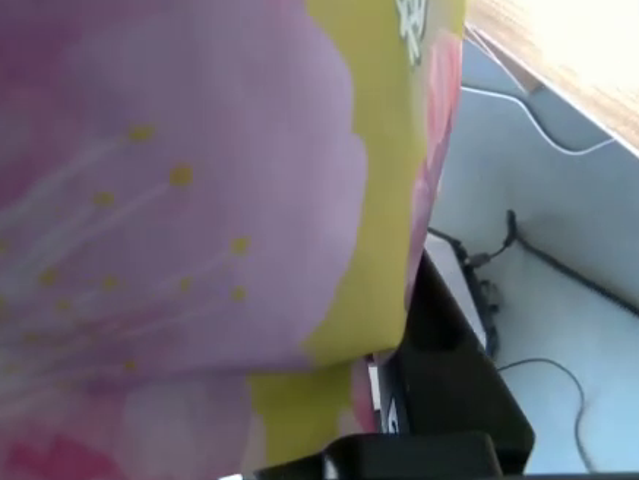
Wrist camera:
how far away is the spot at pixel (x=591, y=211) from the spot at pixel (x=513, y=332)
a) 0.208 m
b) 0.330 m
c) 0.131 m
b)
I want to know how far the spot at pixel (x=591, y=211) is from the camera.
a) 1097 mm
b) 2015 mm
a)
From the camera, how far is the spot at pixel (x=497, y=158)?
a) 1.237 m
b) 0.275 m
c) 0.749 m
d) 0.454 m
a)
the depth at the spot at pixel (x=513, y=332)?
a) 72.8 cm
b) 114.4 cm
b)
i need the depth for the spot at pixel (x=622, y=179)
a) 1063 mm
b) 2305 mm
a)
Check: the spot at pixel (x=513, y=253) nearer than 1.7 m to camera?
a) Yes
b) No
a)
